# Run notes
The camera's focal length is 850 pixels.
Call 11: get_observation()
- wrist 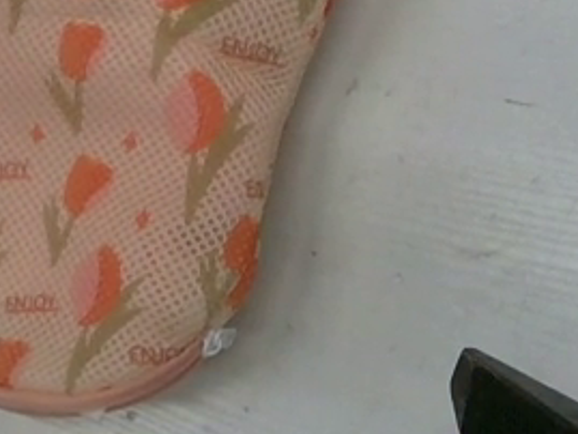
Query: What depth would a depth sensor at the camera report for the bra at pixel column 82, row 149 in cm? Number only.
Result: 31
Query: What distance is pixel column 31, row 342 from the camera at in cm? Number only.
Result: 30
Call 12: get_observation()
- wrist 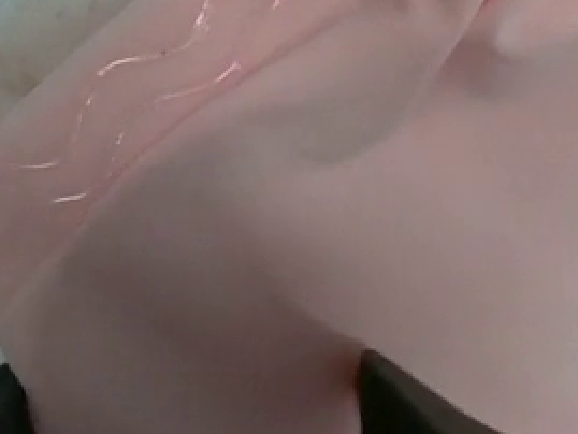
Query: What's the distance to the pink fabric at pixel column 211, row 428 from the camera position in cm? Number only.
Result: 14
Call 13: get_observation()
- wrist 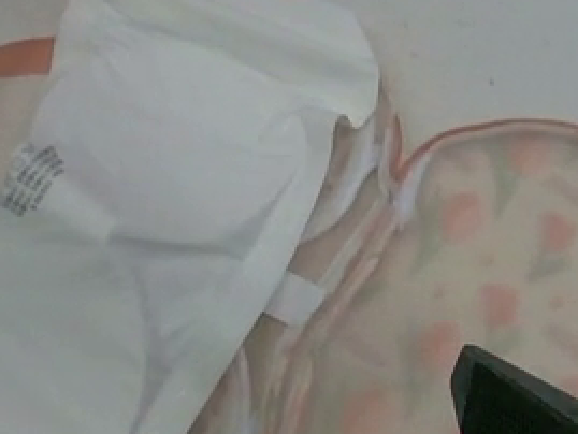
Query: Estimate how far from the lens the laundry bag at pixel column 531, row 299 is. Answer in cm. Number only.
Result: 42
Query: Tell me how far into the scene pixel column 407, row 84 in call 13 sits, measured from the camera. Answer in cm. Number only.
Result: 47
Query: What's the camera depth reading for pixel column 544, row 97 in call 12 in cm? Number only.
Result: 13
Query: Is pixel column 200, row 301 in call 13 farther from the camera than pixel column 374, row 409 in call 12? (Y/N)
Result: Y
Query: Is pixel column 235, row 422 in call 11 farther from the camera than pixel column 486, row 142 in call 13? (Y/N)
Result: N
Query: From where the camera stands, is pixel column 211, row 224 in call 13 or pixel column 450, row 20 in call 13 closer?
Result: pixel column 211, row 224 in call 13
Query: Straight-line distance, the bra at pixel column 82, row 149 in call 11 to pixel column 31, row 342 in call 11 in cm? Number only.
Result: 7
